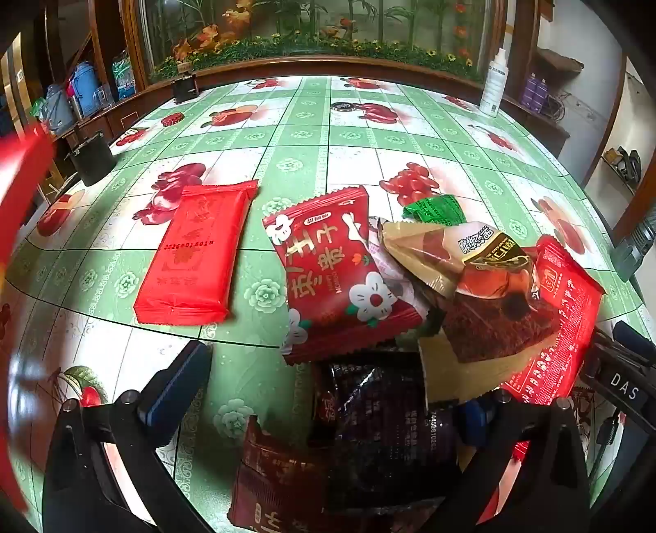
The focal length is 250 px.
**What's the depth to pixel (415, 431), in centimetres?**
7.0 centimetres.

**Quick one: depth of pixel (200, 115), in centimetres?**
31.7 centimetres.

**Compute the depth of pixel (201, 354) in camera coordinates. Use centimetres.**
10.1 centimetres.

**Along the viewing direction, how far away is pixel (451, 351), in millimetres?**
68 millimetres.

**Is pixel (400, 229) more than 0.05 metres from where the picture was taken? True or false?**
True.

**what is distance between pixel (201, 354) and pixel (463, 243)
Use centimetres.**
12.7 centimetres.

